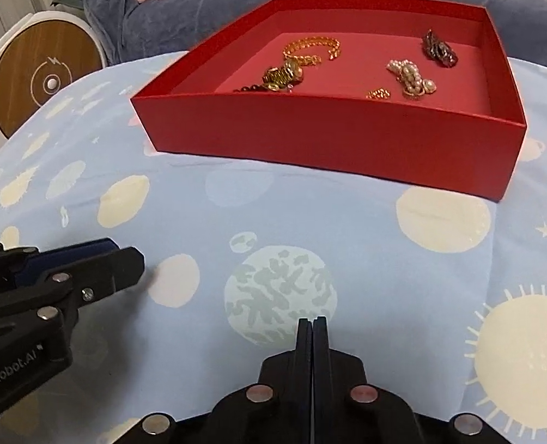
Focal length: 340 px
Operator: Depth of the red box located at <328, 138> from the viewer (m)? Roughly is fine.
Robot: 0.17 m
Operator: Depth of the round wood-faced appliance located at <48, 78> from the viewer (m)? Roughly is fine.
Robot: 0.85 m
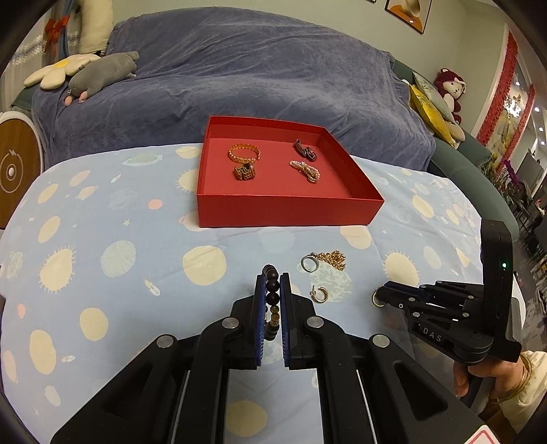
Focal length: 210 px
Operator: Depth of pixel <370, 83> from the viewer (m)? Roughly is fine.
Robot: 1.06 m
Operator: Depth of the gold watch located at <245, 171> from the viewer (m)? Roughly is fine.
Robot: 0.31 m
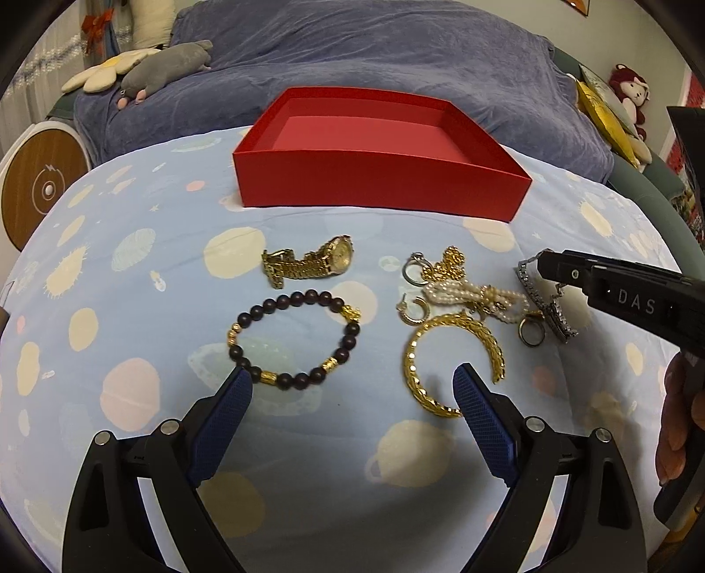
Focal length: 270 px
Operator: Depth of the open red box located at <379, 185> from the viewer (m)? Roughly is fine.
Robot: 0.19 m
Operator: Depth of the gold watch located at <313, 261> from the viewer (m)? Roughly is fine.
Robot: 0.16 m
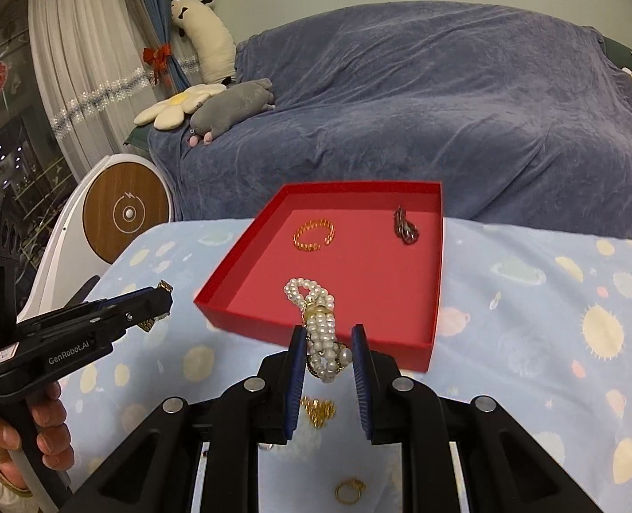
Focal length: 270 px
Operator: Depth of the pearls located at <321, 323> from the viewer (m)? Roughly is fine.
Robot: 0.13 m
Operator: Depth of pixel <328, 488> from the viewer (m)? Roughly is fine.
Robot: 0.15 m
